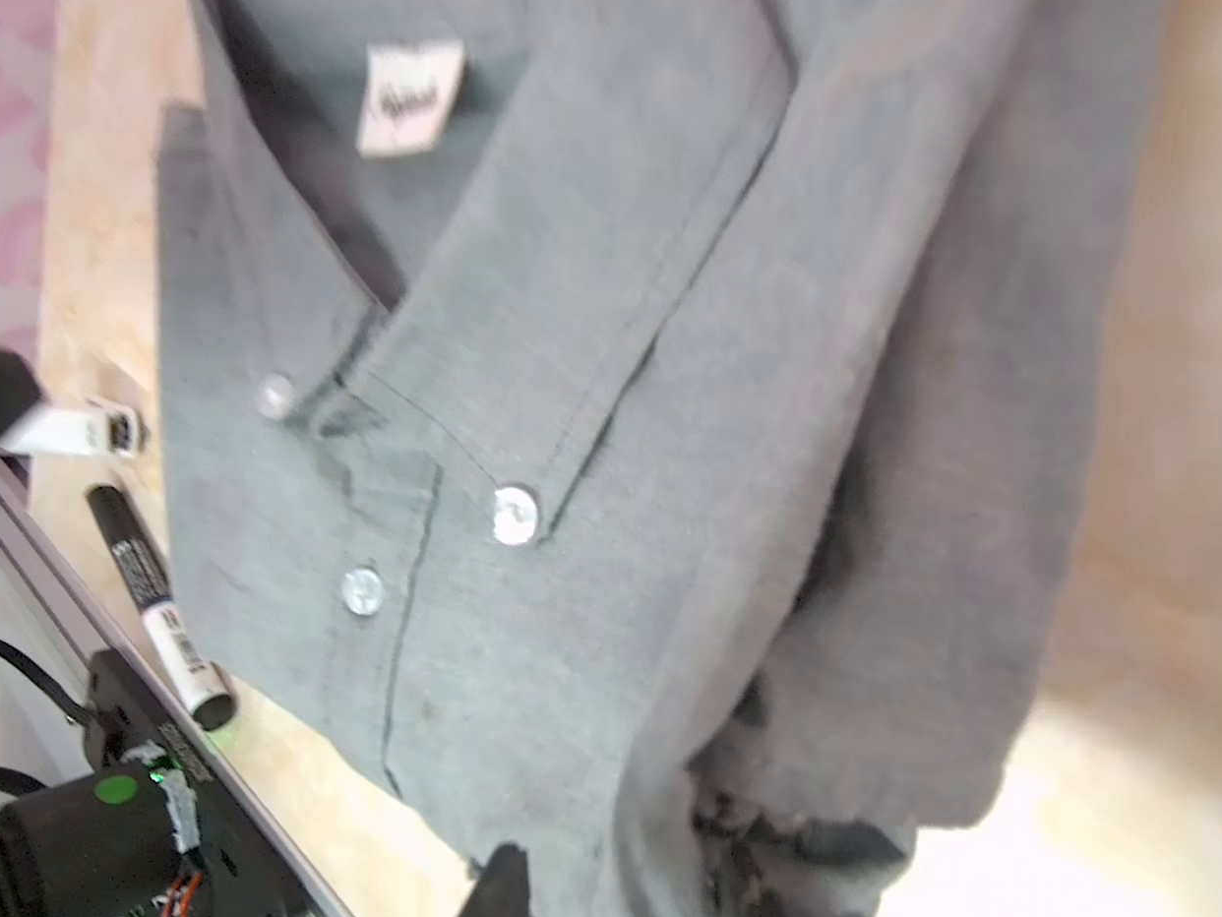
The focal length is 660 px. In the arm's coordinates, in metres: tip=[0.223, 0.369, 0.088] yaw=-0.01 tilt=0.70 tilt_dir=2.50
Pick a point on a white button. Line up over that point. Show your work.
White button: at (518, 513)
Going straight down, the gripper lands at: (789, 707)
Error right in the image ≈ -0.045 m
Error up in the image ≈ 0.045 m
Image right, in the arm's axes = (cos(yaw), sin(yaw)) = (cos(-0.01), sin(-0.01)) = (1.000, -0.010)
Image up, in the arm's axes = (-sin(yaw), cos(yaw)) = (0.010, 1.000)
Move = error right × image right + error up × image up = -0.045 × (1.000, -0.010) + 0.045 × (0.010, 1.000) = (-0.045, 0.045) m
New position = tip + move = (0.223, 0.369) + (-0.045, 0.045) = (0.178, 0.414) m
Length of the move = √((-0.045)² + 0.045²) = 0.064 m
Lined up before moving (within 0.02 m)? 0.064 ≥ 0.02, so no
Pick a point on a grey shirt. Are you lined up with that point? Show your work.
Grey shirt: at (714, 308)
Going straight down, the gripper lands at: (789, 707)
Error right in the image ≈ -0.003 m
Error up in the image ≈ 0.081 m
Image right, in the arm's axes = (cos(yaw), sin(yaw)) = (cos(-0.01), sin(-0.01)) = (1.000, -0.010)
Image up, in the arm's axes = (-sin(yaw), cos(yaw)) = (0.010, 1.000)
Move = error right × image right + error up × image up = -0.003 × (1.000, -0.010) + 0.081 × (0.010, 1.000) = (-0.002, 0.081) m
New position = tip + move = (0.223, 0.369) + (-0.002, 0.081) = (0.221, 0.450) m
Length of the move = √((-0.002)² + 0.081²) = 0.081 m
Lined up (within 0.02 m)? 0.081 ≥ 0.02, so no
